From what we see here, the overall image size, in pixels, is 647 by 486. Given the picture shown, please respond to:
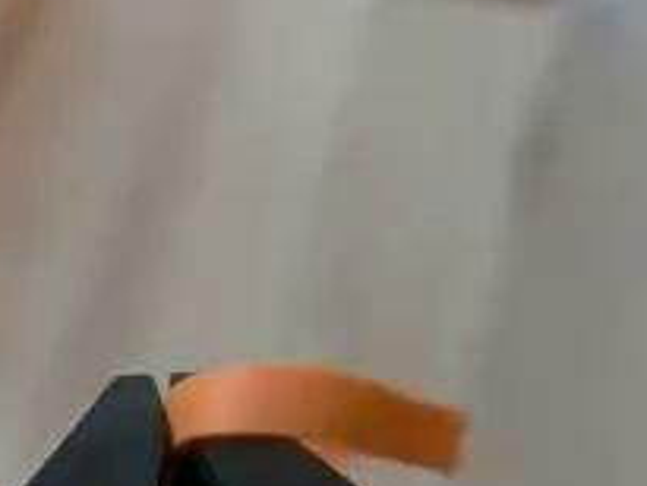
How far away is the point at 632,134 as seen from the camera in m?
0.26

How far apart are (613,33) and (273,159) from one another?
0.09 metres

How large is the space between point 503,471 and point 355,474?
29 mm

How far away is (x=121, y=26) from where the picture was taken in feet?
0.93

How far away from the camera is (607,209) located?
9.96 inches

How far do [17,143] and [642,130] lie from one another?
6.03 inches

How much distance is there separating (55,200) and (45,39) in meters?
0.06

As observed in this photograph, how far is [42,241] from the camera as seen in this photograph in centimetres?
24.9

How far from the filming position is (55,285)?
0.795 feet

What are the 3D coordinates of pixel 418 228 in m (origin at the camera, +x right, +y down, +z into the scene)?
(0.020, -0.003, 0.251)

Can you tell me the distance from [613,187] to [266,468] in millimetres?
189

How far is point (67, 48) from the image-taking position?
0.919ft

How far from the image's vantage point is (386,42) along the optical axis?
10.98 inches

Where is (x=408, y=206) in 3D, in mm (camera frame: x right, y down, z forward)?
(18, -9, 254)

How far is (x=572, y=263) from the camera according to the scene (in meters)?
0.25

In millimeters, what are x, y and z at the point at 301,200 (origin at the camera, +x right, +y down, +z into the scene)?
(-6, -10, 255)

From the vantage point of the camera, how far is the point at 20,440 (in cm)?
22.3
